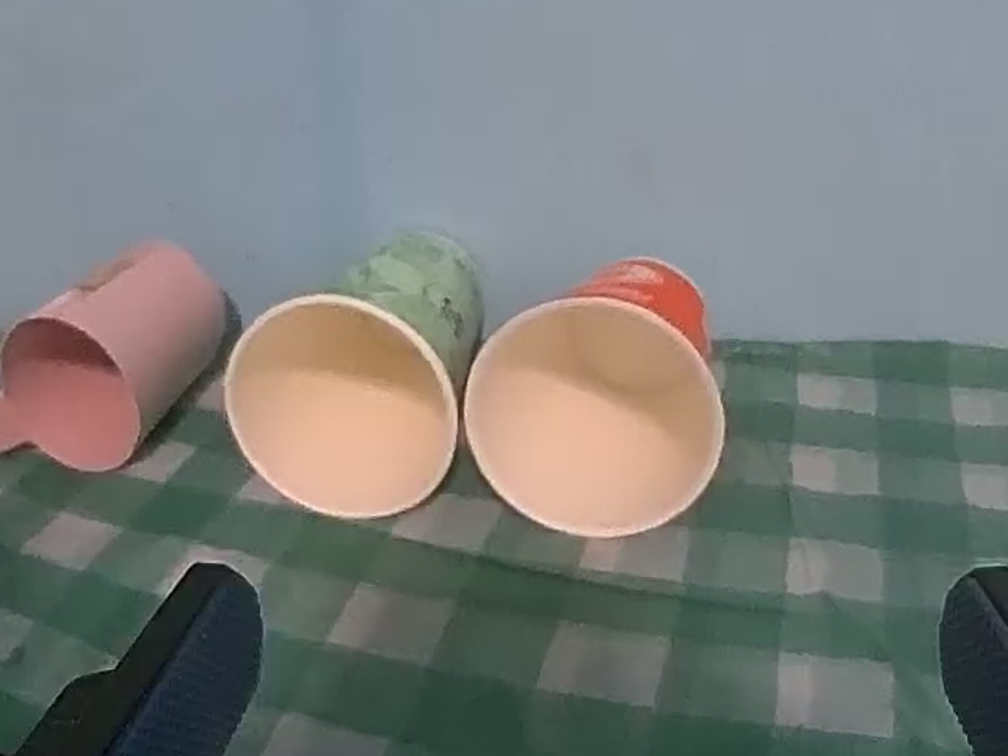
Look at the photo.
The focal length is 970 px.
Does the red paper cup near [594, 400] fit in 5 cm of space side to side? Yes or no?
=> No
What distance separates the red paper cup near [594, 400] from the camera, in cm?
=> Roughly 35.5 cm
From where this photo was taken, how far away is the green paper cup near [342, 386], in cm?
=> Roughly 37.6 cm
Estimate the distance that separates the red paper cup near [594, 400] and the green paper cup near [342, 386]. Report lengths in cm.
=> Roughly 10.3 cm
